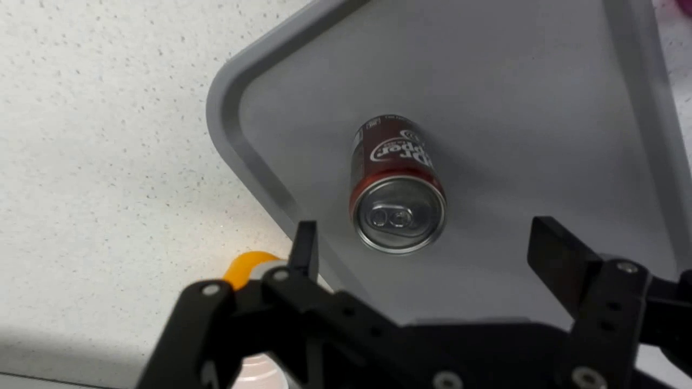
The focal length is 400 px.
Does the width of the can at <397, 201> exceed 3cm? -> yes
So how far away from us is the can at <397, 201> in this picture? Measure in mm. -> 219mm
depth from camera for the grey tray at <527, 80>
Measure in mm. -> 290mm
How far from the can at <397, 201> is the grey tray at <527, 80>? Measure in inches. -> 6.0in
